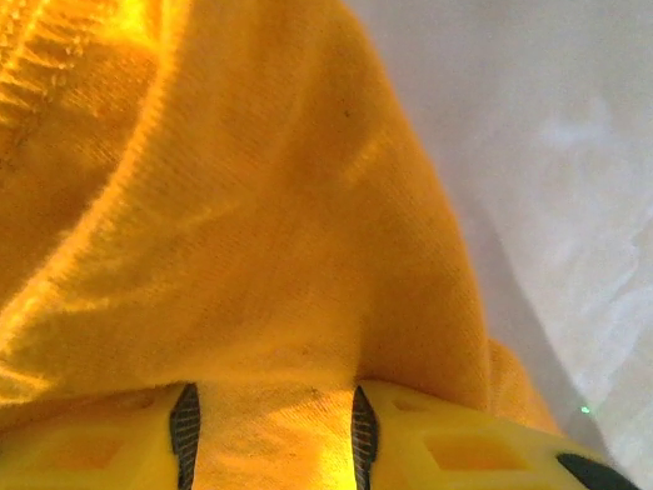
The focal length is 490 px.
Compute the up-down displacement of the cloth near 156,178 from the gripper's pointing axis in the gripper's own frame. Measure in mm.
49mm up.
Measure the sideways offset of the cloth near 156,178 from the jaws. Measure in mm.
15mm to the left.
